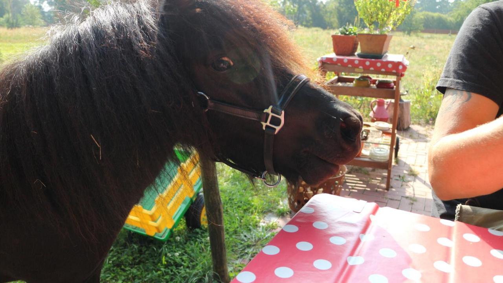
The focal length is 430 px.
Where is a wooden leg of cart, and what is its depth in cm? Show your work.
Position in the image: (393, 131)
Edge pixels: (388, 189), (399, 75)
Apparent size = sqrt((399 - 388)^2 + (189 - 75)^2) = 115 px
True size: about 73.9 cm
Distance = focal length * true size / apparent size = 430 * 73.9 / 115 = 276.3 cm
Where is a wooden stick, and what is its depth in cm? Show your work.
Position in the image: (215, 219)
Edge pixels: (206, 158), (224, 282)
Apparent size = sqrt((224 - 206)^2 + (282 - 158)^2) = 125 px
True size: about 55.2 cm
Distance = focal length * true size / apparent size = 430 * 55.2 / 125 = 189.9 cm
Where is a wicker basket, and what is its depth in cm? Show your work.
Position in the image: (311, 190)
Edge pixels: (288, 201), (346, 171)
Apparent size = sqrt((346 - 288)^2 + (201 - 171)^2) = 65 px
True size: about 36.6 cm
Distance = focal length * true size / apparent size = 430 * 36.6 / 65 = 242.1 cm
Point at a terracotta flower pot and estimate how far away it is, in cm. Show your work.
Position in the image: (374, 43)
Edge pixels: (359, 43), (389, 43)
Apparent size = 389 - 359 = 30 px
True size: about 18.3 cm
Distance = focal length * true size / apparent size = 430 * 18.3 / 30 = 262.3 cm
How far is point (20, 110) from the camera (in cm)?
118.0
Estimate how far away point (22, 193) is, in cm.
120.6
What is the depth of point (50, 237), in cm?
128.5
